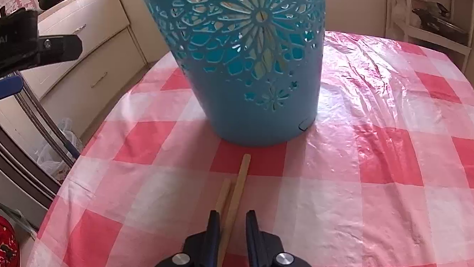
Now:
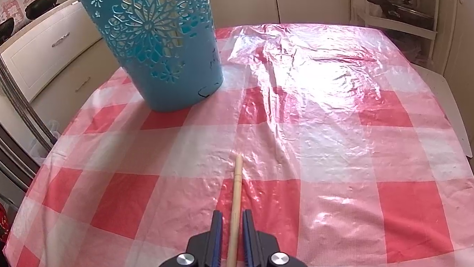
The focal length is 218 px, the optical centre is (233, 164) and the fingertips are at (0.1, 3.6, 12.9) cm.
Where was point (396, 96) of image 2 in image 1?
out of view
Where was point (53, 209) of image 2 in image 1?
out of view
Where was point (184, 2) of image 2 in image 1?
out of view
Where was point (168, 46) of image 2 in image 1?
[283, 57]
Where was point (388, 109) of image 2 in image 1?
out of view
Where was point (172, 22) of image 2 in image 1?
[297, 20]
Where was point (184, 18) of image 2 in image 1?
[312, 17]
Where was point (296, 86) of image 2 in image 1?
[406, 128]
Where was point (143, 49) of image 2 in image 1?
[242, 55]
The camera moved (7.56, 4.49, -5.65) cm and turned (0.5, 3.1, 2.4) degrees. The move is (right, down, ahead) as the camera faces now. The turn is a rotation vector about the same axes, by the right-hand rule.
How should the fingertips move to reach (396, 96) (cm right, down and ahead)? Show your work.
Match in image 1: out of view, so can't triangulate
Depth ≈ 16.7 cm
Right of the camera ≈ 16.7 cm
Down from the camera ≈ -6.9 cm
From the fingertips = (right, down, depth) - fingertips = (16.7, -6.9, 16.7) - (0.1, 3.6, 12.9) = (16.6, -10.5, 3.8) cm
Would the fingertips close on that exact spot? no
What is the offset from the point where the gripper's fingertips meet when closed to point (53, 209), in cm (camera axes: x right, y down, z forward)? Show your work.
Match in image 1: out of view, so can't triangulate
Depth ≈ 17.3 cm
Right of the camera ≈ -19.8 cm
Down from the camera ≈ 4.9 cm
From the fingertips = (right, down, depth) - fingertips = (-19.8, 4.9, 17.3) - (0.1, 3.6, 12.9) = (-19.9, 1.3, 4.4) cm
Would the fingertips close on that exact spot? no
